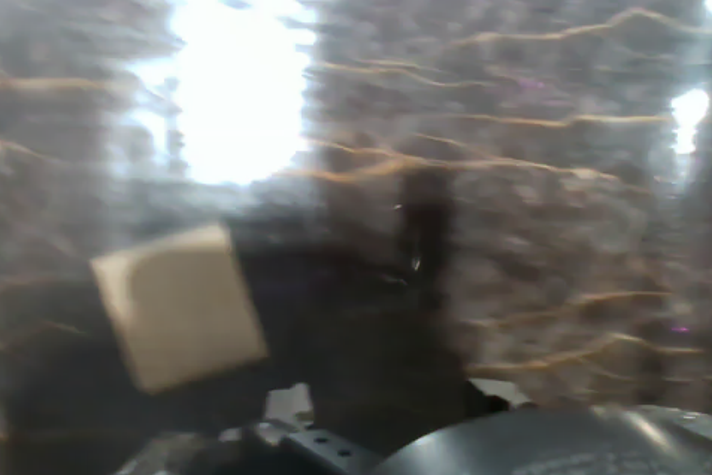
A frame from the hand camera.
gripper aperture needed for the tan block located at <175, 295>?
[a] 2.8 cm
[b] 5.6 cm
[b] 5.6 cm
